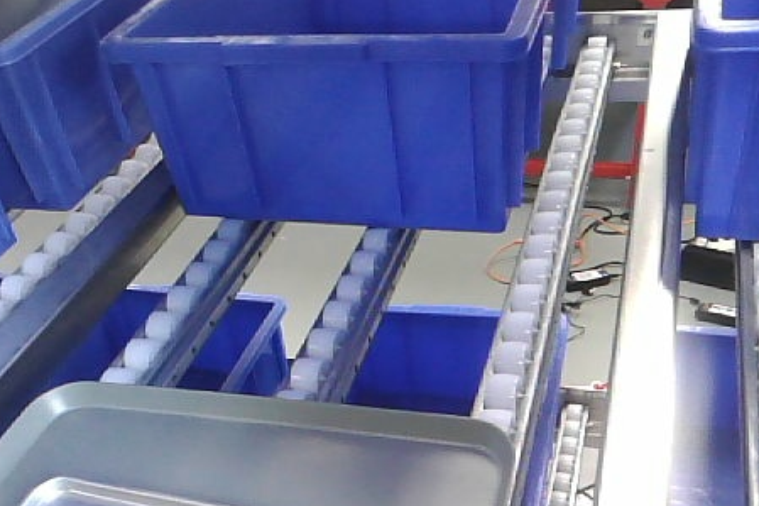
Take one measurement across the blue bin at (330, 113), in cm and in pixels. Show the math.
Actual size ≈ 33.5 cm
Edge pixels: (151, 113), (538, 113)
Size in pixels = 538 − 151 = 387 px
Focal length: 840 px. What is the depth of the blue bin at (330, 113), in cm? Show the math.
Depth = focal length × actual size ÷ size in pixels = 840 × 33.5 ÷ 387 = 72.7 cm
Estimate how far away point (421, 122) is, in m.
0.67
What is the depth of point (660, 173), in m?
0.72
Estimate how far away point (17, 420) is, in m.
0.56
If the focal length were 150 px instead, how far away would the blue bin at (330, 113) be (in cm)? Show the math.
Depth = focal length × actual size ÷ size in pixels = 150 × 33.5 ÷ 387 = 13.0 cm
